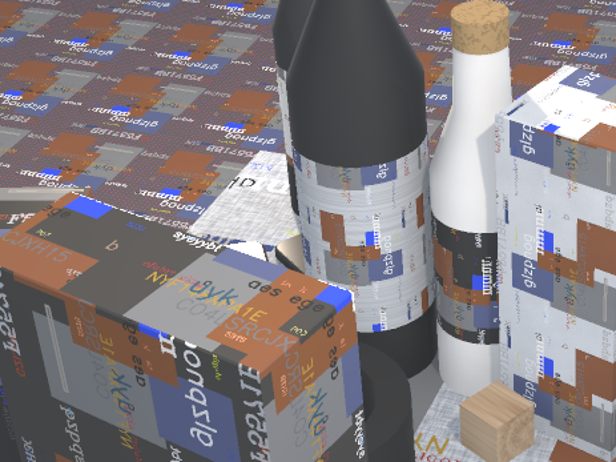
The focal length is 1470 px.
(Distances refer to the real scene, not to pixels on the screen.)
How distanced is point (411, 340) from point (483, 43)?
0.199m

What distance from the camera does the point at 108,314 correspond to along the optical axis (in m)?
0.590

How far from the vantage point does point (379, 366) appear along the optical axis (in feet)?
2.647

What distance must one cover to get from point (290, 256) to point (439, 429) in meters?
0.195

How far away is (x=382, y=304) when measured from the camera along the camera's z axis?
0.837 metres

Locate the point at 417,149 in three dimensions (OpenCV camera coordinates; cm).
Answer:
(6.0, -4.4, 80.0)

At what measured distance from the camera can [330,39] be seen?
765 mm

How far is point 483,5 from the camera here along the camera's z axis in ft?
2.478

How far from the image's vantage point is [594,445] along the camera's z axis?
797 mm

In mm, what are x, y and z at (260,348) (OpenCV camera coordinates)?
(-18, 44, 559)

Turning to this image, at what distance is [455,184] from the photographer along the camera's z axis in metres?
0.779

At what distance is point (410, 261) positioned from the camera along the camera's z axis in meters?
0.831

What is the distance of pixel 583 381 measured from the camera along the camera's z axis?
77.9cm

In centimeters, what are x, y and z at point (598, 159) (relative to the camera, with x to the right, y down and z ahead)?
(13.9, -3.4, 70.0)
